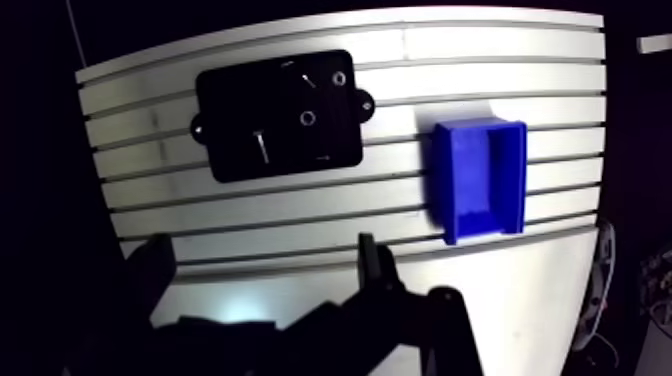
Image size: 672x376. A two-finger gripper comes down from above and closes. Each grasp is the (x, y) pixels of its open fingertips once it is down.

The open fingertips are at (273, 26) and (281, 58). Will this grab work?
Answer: No

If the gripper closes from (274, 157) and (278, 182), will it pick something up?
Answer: Yes

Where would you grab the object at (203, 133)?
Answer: [[286, 158], [289, 179]]

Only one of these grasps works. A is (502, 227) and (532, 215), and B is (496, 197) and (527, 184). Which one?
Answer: B

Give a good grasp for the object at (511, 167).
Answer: [[429, 189], [463, 179]]

